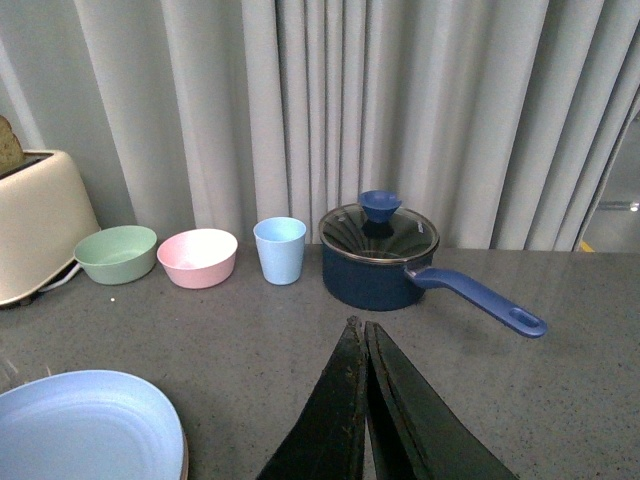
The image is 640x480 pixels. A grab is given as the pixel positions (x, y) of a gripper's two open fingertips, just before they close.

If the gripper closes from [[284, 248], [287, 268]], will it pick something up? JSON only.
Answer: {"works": true}

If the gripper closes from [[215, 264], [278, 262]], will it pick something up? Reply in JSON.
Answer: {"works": false, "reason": "finger_hits_object"}

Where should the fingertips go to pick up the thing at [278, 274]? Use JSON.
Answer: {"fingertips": [[250, 259], [312, 255]]}

